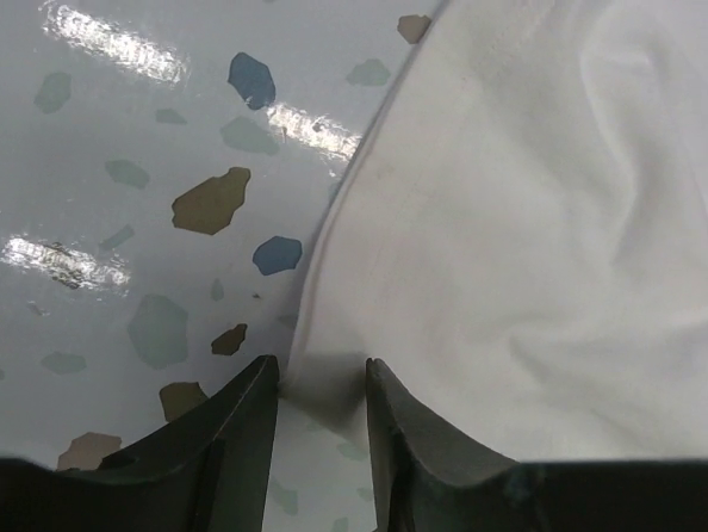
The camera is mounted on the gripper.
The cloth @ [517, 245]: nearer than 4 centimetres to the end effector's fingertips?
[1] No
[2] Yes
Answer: [1] No
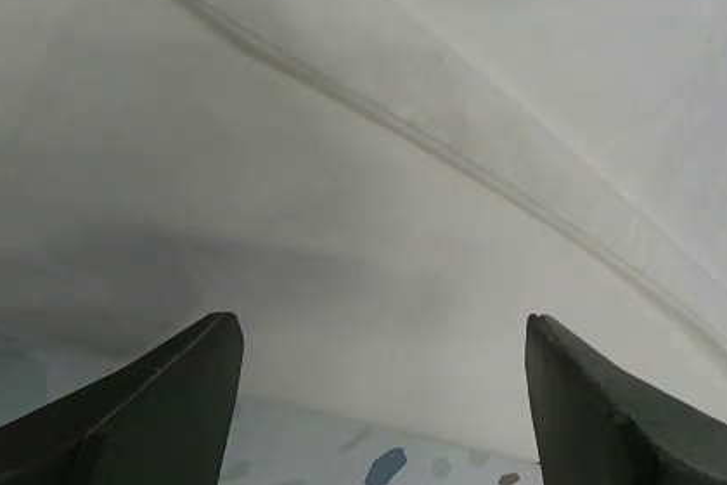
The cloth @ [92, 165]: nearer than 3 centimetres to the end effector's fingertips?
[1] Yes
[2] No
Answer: [2] No
